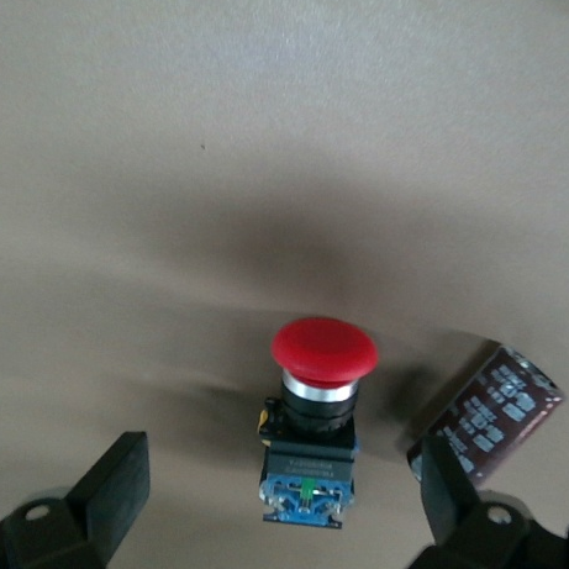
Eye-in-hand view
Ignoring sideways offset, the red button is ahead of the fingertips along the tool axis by 0.7 centimeters.
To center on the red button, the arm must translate right.
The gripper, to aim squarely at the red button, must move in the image up.
